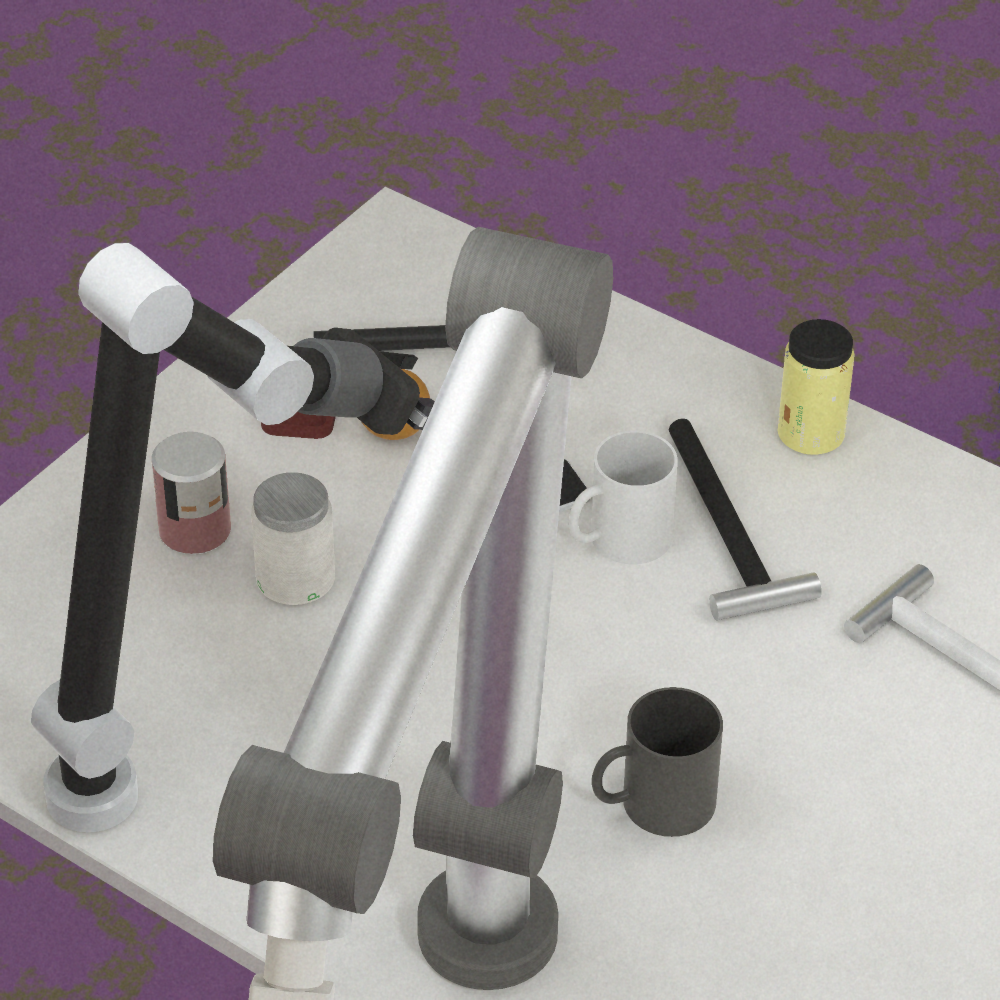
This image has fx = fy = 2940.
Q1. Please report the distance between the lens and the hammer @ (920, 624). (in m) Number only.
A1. 2.91

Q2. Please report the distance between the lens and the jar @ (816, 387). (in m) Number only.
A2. 3.05

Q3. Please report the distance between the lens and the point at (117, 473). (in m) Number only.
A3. 2.50

